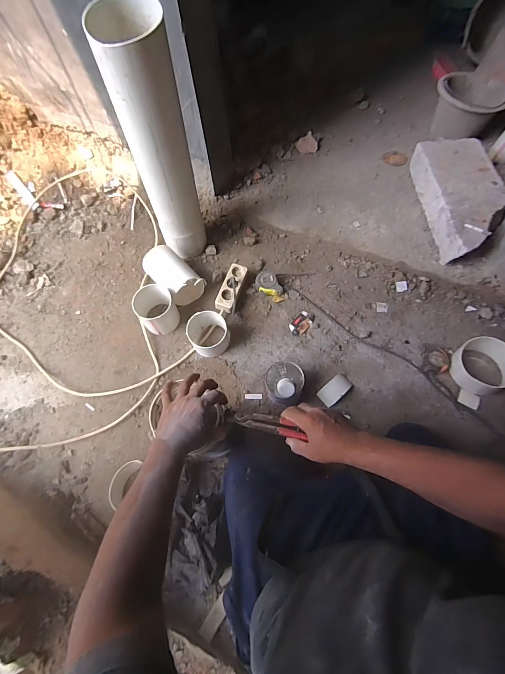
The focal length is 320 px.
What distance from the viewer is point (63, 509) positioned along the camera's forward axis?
0.815m

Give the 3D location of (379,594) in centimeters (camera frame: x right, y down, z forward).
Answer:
(12.1, 24.6, 31.0)

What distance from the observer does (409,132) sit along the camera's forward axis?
1.348 meters

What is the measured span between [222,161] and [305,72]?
0.751 metres

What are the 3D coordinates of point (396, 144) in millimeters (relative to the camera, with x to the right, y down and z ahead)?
(581, -778, 1311)

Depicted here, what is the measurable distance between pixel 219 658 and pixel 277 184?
1346 mm

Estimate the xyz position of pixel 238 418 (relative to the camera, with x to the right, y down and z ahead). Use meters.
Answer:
(-0.025, 0.149, 0.592)

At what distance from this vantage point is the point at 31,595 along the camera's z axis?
0.569 meters

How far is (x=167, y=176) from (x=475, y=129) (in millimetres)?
1113

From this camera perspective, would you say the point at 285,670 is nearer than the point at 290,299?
Yes

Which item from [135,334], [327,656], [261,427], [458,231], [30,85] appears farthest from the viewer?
[30,85]

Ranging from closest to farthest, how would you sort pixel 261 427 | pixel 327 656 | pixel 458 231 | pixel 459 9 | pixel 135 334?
pixel 327 656, pixel 261 427, pixel 458 231, pixel 135 334, pixel 459 9

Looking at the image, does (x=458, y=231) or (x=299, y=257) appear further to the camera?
(x=299, y=257)

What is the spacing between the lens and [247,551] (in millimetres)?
560

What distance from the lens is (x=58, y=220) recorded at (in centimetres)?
127.8

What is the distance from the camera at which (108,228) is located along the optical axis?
1256 mm

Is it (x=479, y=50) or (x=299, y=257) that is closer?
(x=299, y=257)

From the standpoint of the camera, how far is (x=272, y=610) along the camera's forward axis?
0.470 m

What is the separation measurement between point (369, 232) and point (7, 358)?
1.253 meters

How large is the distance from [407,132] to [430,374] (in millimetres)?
1059

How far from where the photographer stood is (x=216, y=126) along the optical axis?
1027 mm

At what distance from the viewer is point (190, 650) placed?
64.7 centimetres

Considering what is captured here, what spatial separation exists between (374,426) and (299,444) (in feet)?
1.384
